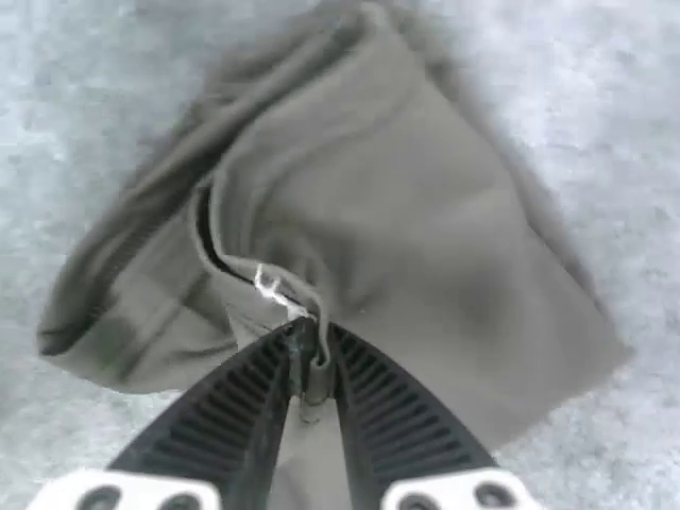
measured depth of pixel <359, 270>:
17.2 centimeters
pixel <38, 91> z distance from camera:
15.7 centimeters
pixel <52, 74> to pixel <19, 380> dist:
12.6 centimeters
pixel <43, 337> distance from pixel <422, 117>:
14.4 centimeters
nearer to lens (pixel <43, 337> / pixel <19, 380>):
pixel <43, 337>
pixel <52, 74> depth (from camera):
15.5 centimeters
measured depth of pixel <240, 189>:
15.5 centimeters
